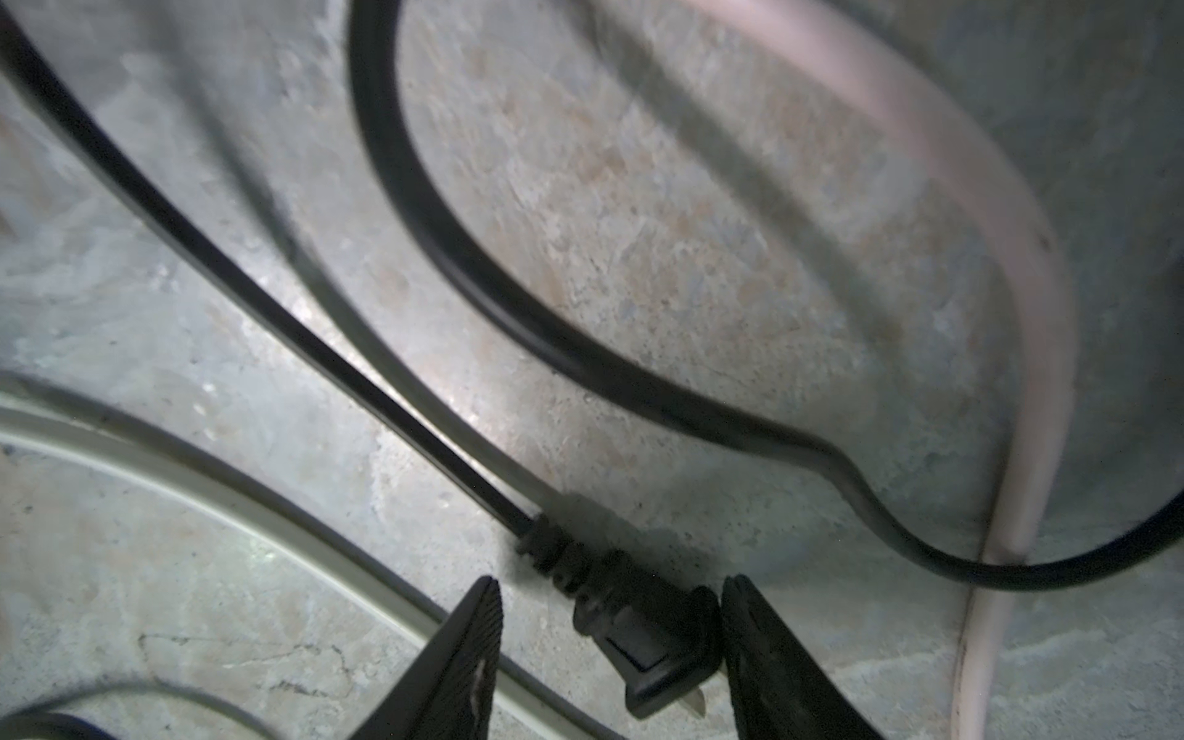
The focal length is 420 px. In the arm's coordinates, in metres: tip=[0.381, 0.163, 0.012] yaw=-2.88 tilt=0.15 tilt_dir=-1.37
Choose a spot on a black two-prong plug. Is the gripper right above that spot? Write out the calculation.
Black two-prong plug: at (647, 647)
Where the gripper would land: (603, 603)
Gap right in the picture ≈ 0.010 m
Gap up in the picture ≈ -0.005 m
Picture right, in the arm's axes = (cos(yaw), sin(yaw)) = (cos(-2.88), sin(-2.88)) = (-0.966, -0.259)
Picture up, in the arm's axes = (-sin(yaw), cos(yaw)) = (0.259, -0.966)
Move = gap right × picture right + gap up × picture up = 0.010 × (-0.966, -0.259) + (-0.005) × (0.259, -0.966) = (-0.011, 0.002) m
Target = tip + move = (0.381, 0.163) + (-0.011, 0.002) = (0.370, 0.165) m
Distance to move = √((-0.011)² + 0.002²) = 0.011 m
Lined up (within 0.02 m)? 0.011 < 0.02, so yes
